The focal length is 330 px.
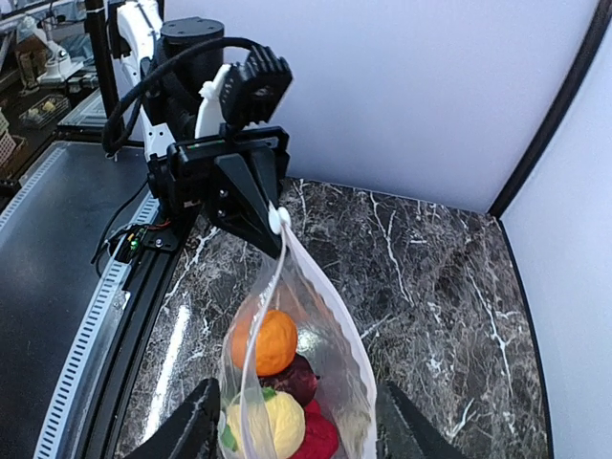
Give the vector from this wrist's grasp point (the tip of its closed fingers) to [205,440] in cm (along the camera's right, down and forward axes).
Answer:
(-2.6, 0.7, -1.7)

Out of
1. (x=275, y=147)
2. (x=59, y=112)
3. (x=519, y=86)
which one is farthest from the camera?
(x=59, y=112)

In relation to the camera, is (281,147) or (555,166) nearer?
(281,147)

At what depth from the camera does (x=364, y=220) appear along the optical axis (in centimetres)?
67.6

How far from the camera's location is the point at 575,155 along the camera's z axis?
0.499 meters

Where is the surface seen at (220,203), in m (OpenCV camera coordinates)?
(-0.057, -0.020, 0.240)

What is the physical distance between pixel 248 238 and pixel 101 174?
0.623 m

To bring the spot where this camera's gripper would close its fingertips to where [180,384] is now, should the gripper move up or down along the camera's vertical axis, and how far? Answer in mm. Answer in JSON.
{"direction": "down", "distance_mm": 172}

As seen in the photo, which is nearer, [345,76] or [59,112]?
[345,76]

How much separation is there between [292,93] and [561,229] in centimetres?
63.5

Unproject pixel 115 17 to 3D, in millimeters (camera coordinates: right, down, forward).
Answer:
(-286, -334, 386)

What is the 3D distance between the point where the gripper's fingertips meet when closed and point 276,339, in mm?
214

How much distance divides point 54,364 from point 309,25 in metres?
0.729

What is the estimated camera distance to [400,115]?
0.641 meters

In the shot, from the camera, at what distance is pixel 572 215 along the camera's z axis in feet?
1.636

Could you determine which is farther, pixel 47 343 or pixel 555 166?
pixel 555 166

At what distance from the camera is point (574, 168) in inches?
19.75

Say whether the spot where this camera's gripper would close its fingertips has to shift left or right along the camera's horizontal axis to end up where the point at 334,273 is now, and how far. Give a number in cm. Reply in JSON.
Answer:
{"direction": "right", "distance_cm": 6.6}

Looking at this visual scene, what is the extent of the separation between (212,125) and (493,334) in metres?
0.591

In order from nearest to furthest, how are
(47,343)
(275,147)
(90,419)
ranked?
1. (275,147)
2. (90,419)
3. (47,343)

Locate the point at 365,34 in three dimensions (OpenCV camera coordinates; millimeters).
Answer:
(127, -361, 525)

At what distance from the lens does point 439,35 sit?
0.501m

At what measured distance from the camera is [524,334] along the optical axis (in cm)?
52.4

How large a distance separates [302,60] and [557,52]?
541 mm

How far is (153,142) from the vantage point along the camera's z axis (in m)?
0.482

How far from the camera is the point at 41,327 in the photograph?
424 millimetres

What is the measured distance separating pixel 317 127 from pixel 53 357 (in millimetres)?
676
